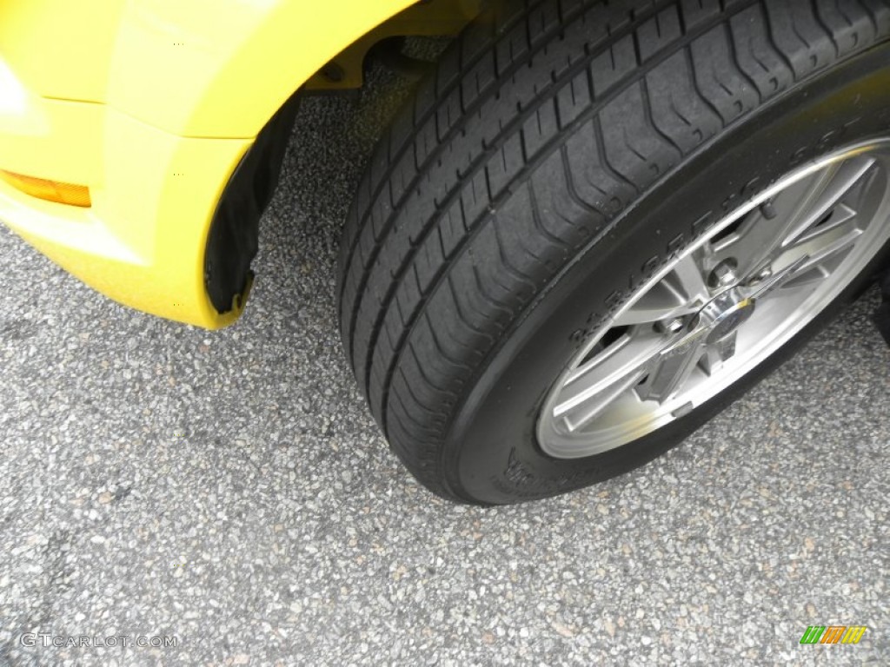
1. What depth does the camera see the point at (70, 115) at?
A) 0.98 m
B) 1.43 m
A
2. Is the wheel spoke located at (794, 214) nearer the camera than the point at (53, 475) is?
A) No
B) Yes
B
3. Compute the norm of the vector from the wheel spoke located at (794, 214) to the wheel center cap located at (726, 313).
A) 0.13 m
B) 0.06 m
A
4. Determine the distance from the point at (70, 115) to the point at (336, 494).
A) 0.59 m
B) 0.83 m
A
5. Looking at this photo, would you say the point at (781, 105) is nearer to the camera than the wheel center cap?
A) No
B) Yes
B
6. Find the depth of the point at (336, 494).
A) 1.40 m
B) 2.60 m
A
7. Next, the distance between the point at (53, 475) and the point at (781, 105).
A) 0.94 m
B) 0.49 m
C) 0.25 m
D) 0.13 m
A
